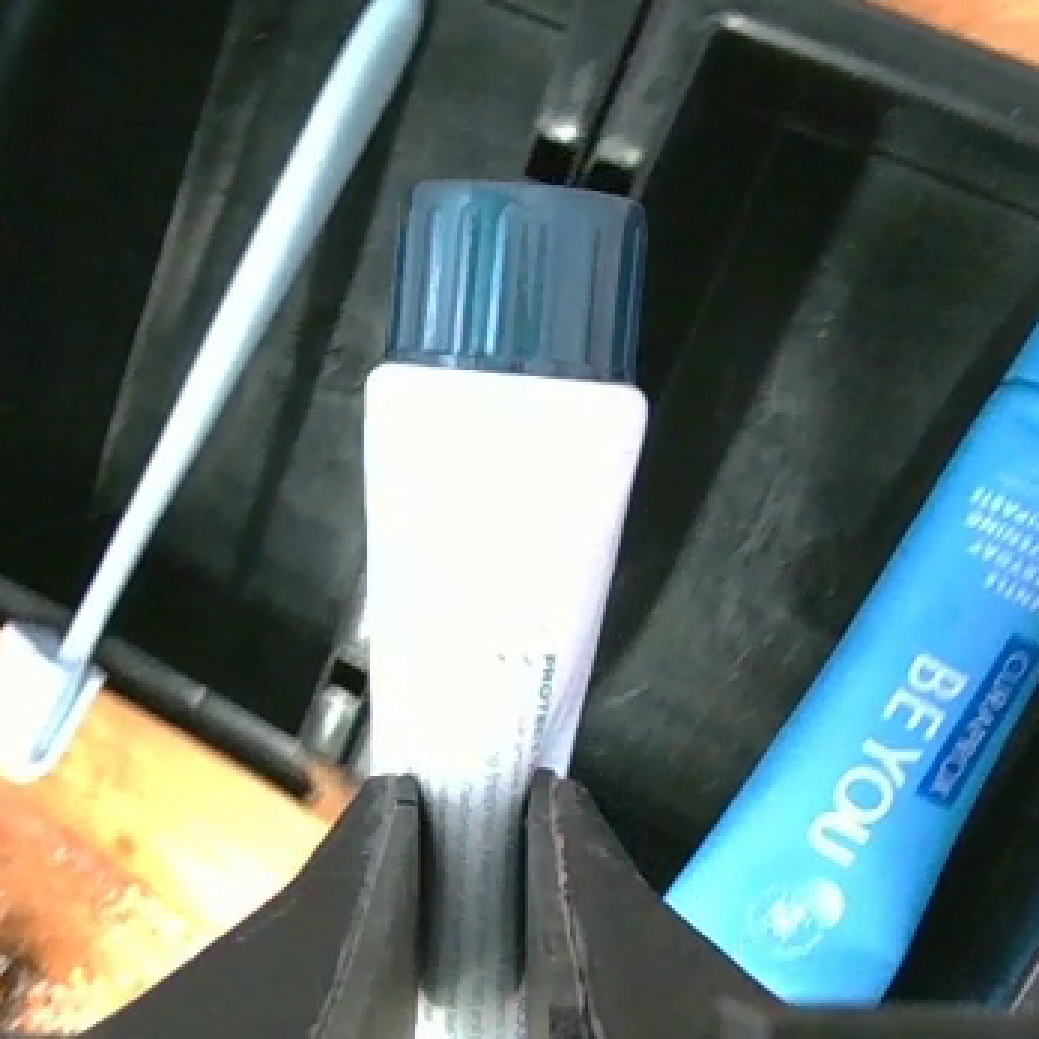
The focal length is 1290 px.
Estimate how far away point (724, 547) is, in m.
0.27
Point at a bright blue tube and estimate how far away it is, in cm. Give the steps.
Location: (810, 879)
Edge pixels: (878, 580), (1033, 681)
Size in the image = √((1033 - 878)² + (681 - 580)²) = 185 px
Real size ≈ 3.1 cm
Distance = focal length × real size / size in the image = 1290 × 3.1 / 185 = 21.6 cm
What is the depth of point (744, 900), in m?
0.24
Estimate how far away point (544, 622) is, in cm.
13.0
